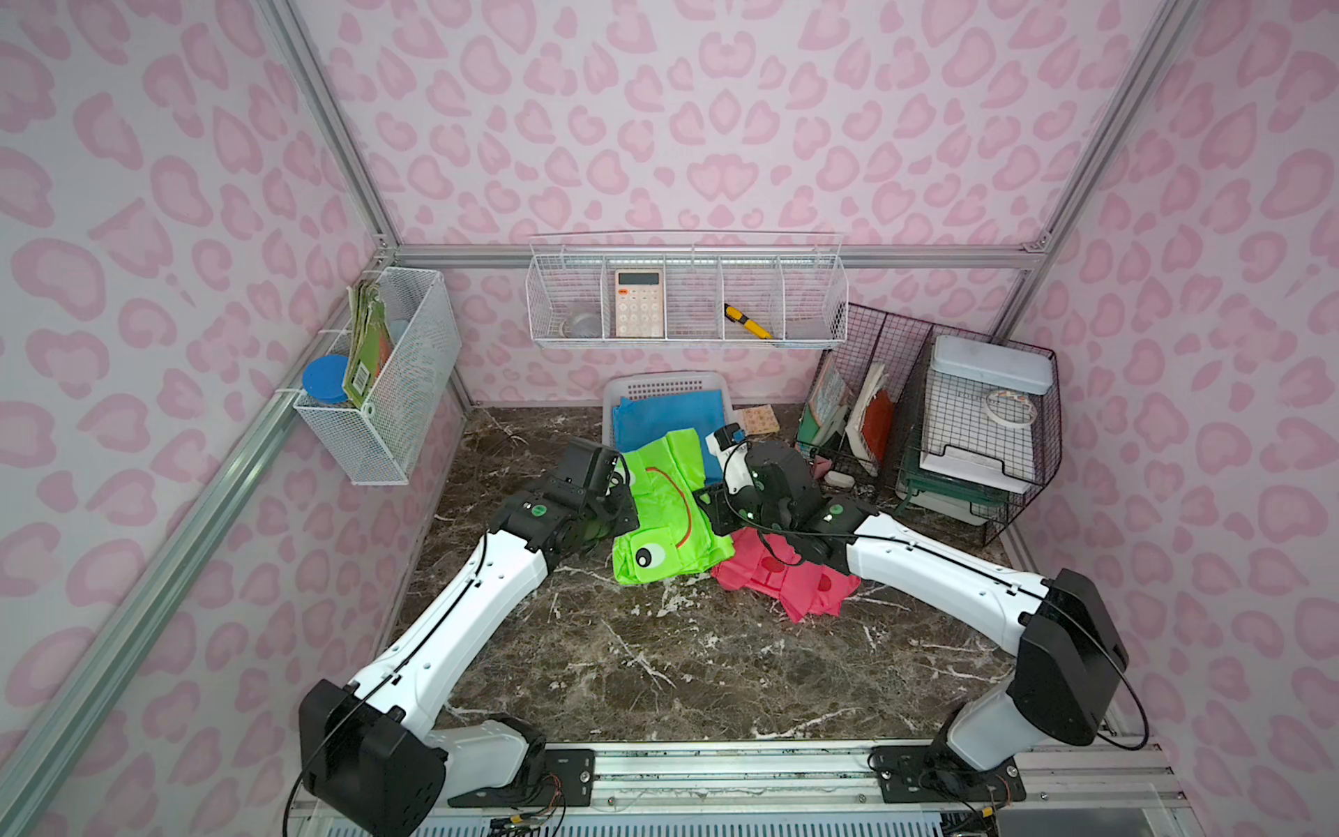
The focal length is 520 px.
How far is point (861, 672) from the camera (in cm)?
84.5
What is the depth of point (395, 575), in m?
1.01
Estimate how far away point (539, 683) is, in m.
0.84
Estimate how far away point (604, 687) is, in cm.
83.6
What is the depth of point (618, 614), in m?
0.91
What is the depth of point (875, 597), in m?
0.93
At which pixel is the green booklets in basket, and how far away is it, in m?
(372, 338), 0.743 m
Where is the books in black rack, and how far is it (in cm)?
(870, 427), 107.6 cm
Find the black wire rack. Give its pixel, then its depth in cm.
(958, 431), 89.8 cm
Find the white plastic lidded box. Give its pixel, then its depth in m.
(972, 423), 0.907 m
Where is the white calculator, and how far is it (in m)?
(639, 308), 0.959 m
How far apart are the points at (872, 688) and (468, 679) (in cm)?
64.7
